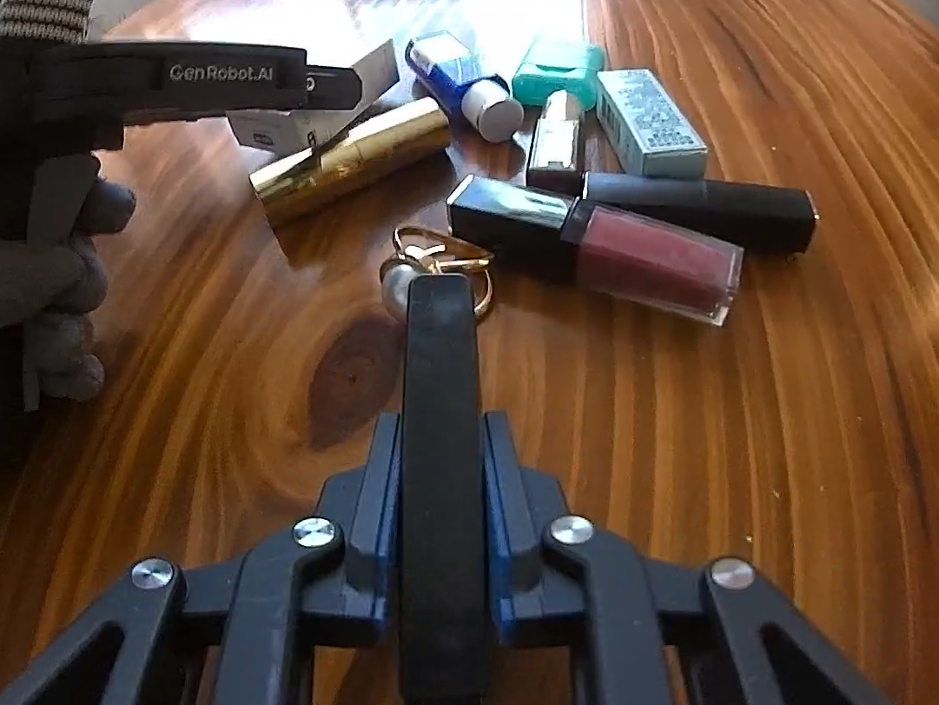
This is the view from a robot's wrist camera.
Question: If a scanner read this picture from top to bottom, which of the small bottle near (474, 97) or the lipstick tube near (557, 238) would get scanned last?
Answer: the lipstick tube

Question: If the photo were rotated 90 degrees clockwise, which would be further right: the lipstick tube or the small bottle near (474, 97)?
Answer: the small bottle

